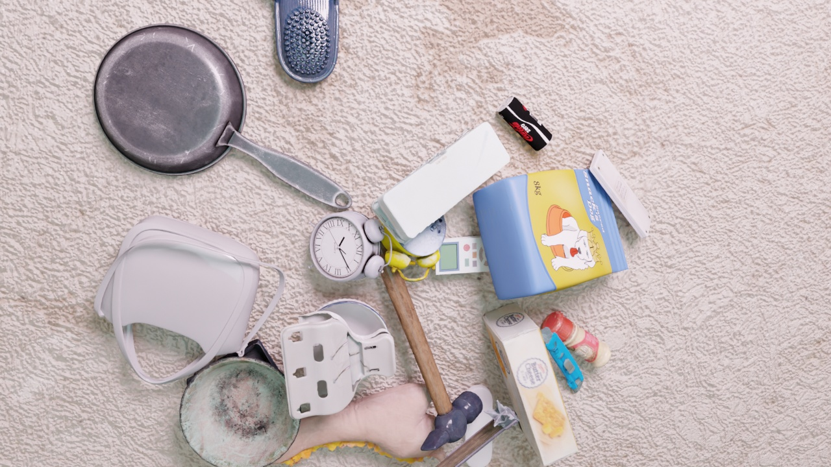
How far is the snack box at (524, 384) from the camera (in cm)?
86.1
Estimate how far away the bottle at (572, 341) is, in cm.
89.4
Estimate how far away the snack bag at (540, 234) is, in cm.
81.1
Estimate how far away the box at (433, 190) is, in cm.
77.0
